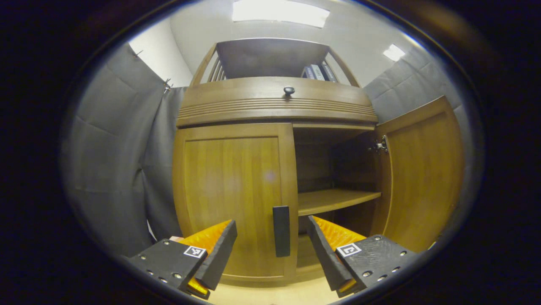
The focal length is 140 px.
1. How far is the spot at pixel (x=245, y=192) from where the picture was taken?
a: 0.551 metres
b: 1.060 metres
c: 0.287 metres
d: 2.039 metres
c
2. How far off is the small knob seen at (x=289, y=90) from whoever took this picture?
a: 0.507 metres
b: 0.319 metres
b
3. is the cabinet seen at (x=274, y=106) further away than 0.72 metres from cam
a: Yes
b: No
b
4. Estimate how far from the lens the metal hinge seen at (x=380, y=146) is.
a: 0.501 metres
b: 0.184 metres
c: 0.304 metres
c
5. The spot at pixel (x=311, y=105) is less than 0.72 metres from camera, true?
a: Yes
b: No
a
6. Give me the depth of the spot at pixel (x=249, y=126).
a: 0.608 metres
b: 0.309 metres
b
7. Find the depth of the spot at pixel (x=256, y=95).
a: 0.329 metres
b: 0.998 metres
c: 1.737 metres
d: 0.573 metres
a
